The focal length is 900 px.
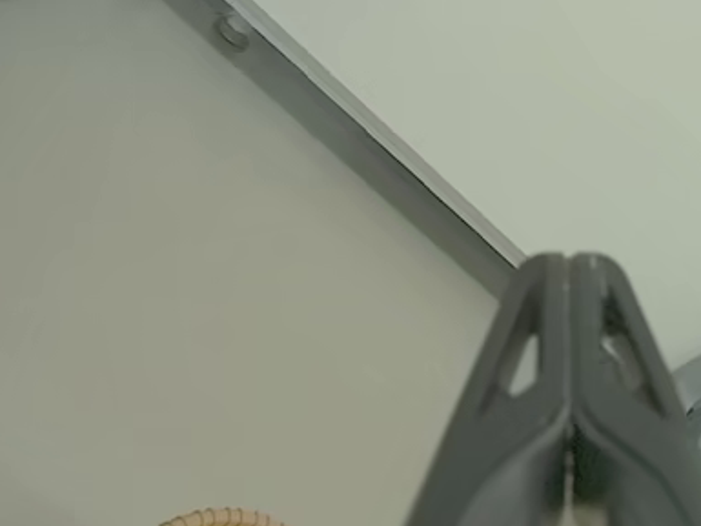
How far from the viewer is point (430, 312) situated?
35.23 inches

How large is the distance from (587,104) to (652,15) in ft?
0.34

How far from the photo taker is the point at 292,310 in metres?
0.79

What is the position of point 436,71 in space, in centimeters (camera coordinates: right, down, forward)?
(7.9, -17.7, 82.1)

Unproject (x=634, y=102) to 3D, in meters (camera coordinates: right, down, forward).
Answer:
(0.258, -0.147, 0.780)

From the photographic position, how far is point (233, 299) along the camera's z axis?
0.75 m

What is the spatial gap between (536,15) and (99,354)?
443 millimetres

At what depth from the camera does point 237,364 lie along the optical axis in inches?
28.31

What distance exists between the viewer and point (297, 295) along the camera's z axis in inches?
31.28

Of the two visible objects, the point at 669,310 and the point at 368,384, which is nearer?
the point at 368,384

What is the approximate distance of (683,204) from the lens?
825 millimetres

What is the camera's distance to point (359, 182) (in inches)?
36.74

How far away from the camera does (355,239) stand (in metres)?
0.88

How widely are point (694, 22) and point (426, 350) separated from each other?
0.39 m

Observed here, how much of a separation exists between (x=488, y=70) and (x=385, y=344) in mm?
270

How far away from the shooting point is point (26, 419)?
602 mm

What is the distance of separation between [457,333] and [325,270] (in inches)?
6.28

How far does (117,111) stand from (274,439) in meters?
0.30

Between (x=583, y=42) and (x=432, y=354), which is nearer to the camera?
(x=583, y=42)

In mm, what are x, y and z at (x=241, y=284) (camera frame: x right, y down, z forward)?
(-86, 17, 763)
